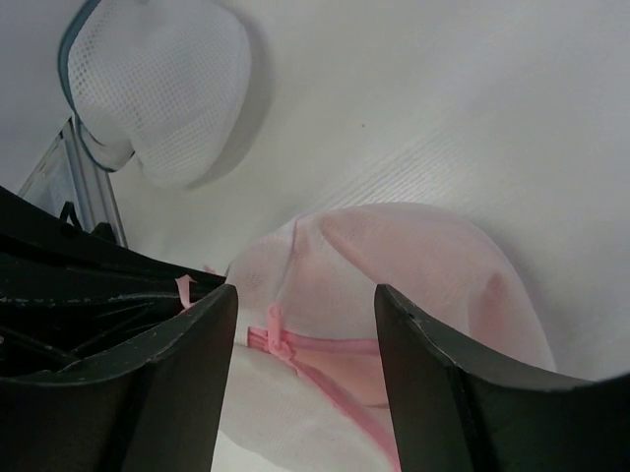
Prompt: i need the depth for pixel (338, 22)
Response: about 305 millimeters

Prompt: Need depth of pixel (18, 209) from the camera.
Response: about 159 millimeters

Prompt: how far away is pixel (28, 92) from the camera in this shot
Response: about 511 millimeters

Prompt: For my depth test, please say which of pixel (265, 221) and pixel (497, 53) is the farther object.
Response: pixel (265, 221)

